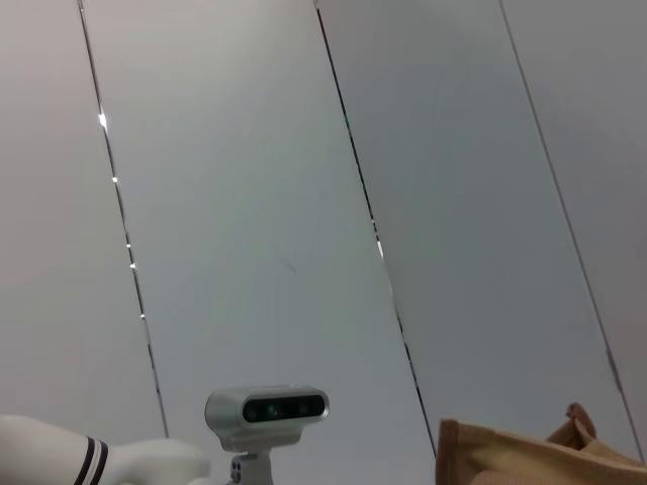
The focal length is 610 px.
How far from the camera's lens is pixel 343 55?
1.043 metres

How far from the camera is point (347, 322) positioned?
3.256 ft

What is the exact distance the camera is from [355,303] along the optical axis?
1005 mm

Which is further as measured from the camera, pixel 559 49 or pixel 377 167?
pixel 377 167

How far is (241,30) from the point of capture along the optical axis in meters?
1.036

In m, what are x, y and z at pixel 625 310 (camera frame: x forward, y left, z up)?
(0.628, -0.300, -0.068)

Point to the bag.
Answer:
(526,456)

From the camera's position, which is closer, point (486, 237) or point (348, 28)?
point (486, 237)

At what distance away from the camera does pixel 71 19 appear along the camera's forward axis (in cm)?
92.8

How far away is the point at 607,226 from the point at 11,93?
2.594 feet

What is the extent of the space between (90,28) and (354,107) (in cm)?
42.8

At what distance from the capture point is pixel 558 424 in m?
0.732

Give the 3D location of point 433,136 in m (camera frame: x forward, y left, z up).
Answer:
(0.860, -0.144, 0.150)

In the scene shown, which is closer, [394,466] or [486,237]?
[486,237]

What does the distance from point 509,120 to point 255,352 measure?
0.490 metres

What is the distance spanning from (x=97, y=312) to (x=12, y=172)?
223 millimetres

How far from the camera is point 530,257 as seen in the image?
733 mm

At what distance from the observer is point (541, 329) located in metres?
0.736
